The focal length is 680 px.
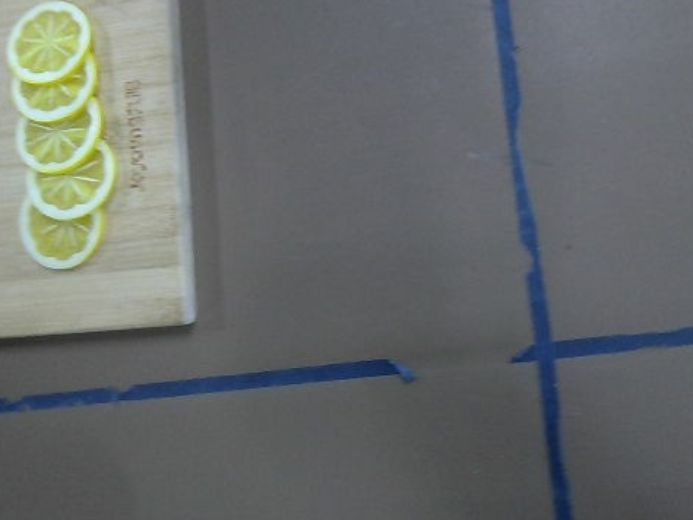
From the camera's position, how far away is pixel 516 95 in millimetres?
391

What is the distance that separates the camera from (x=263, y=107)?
423mm

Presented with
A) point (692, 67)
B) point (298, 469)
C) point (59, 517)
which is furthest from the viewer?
point (59, 517)

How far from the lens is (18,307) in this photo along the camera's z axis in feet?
1.450

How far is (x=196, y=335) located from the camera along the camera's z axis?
433mm

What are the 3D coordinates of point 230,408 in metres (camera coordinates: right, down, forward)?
(-0.072, 0.092, 0.428)

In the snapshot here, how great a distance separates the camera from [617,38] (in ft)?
1.241

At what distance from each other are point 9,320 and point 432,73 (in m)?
0.310

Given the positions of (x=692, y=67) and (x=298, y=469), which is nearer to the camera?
(x=692, y=67)

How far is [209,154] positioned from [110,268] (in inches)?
3.72

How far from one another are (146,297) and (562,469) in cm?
26.6

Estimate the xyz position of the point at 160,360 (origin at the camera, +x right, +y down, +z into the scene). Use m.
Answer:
(-0.118, 0.063, 0.438)

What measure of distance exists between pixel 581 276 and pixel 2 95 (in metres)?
0.384

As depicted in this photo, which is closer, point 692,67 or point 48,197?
point 692,67

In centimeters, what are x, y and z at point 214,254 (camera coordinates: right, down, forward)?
(-8.4, -0.3, 43.0)

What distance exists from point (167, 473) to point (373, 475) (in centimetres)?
13.2

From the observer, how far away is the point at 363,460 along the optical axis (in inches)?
16.18

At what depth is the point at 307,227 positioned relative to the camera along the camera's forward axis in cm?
41.8

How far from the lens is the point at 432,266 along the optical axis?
1.317 feet

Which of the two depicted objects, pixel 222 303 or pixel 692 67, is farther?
pixel 222 303

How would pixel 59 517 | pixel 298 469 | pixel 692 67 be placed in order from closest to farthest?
pixel 692 67
pixel 298 469
pixel 59 517

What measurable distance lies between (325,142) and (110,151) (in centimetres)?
13.5

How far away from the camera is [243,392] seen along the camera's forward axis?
16.78 inches
